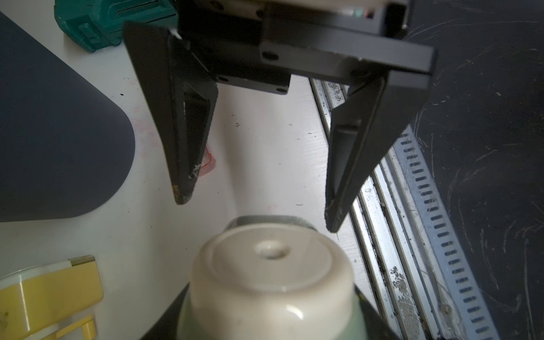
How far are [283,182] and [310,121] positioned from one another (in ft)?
0.349

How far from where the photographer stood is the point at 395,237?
27.0cm

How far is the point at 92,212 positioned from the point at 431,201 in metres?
0.506

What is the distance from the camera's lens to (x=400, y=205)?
27.7cm

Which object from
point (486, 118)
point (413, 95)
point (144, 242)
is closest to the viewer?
point (413, 95)

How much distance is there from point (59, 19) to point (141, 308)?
17.03 inches

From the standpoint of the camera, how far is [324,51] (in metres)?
0.071

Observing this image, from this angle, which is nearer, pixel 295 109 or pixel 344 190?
pixel 344 190

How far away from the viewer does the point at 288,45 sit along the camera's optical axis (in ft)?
0.228

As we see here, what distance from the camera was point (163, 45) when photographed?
0.076m

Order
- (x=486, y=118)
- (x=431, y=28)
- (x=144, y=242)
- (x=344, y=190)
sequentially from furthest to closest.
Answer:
(x=431, y=28)
(x=486, y=118)
(x=144, y=242)
(x=344, y=190)

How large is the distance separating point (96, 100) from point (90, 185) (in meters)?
0.103

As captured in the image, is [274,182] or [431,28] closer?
[274,182]

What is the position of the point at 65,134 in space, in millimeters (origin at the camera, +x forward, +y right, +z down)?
(201, -219, -35)

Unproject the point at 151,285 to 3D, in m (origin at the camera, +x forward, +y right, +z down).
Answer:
(0.262, -0.167, 0.151)

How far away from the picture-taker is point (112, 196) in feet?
0.953

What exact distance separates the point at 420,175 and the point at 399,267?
0.130m

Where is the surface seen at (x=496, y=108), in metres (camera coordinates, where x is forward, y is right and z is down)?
(0.303, 0.361, -0.092)

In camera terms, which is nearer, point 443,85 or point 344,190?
point 344,190

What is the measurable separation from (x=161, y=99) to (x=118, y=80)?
0.358 meters

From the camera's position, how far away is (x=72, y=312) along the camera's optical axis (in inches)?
8.71

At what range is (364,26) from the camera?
0.231 feet

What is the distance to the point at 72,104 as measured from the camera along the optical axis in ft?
0.684
